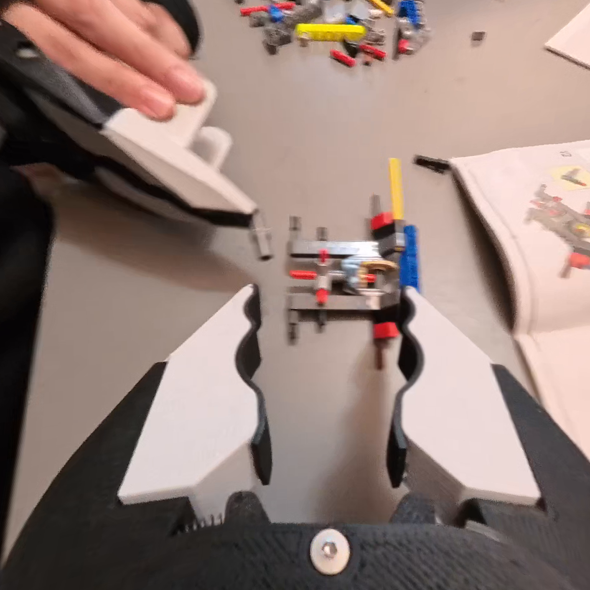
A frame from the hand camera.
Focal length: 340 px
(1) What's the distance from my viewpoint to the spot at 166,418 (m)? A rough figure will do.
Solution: 0.08 m
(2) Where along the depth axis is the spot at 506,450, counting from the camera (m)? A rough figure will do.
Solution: 0.06 m
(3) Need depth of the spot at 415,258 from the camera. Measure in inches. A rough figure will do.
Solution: 7 in
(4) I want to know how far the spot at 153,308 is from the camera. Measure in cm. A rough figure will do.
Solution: 21 cm
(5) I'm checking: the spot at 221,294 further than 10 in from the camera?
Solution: no
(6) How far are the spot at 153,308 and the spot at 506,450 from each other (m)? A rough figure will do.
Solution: 0.20 m
